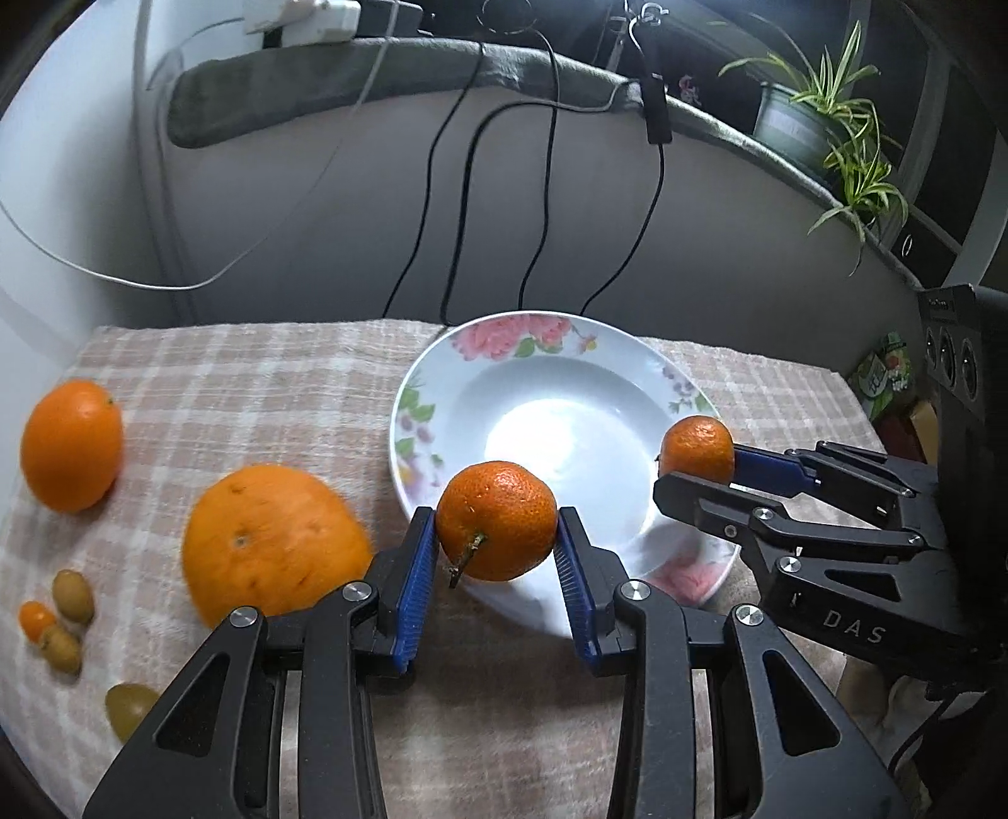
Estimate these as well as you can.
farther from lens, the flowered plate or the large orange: The flowered plate.
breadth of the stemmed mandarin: 3.5 centimetres.
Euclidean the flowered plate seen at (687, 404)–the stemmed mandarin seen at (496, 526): 15.9 centimetres.
